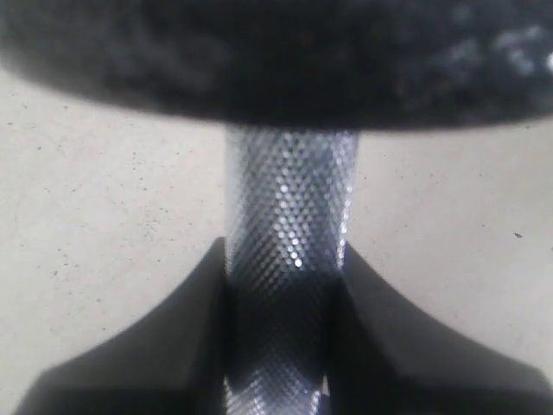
<question>Okay, the spot at pixel (28, 187) versus the spot at pixel (283, 184): which one's closer to the camera?</question>
<answer>Should be the spot at pixel (283, 184).</answer>
<question>Okay, the spot at pixel (516, 167) versus the spot at pixel (301, 168): which one's closer to the camera?</question>
<answer>Should be the spot at pixel (301, 168).</answer>
<question>Okay, the spot at pixel (201, 253) versus the spot at pixel (276, 233): which one's closer to the camera?</question>
<answer>Should be the spot at pixel (276, 233).</answer>
<question>How far away does the spot at pixel (264, 197) sit from the point where this was shot in cm?</question>
<answer>About 8.9 cm from the camera.</answer>
<question>What's the as-the-crow-flies distance from the spot at pixel (283, 184) to the spot at pixel (201, 253) in cm?</question>
<answer>Just about 11.6 cm.</answer>
<question>From the spot at pixel (516, 167), how far is the spot at pixel (28, 187) in cm?</question>
<answer>roughly 23.3 cm</answer>
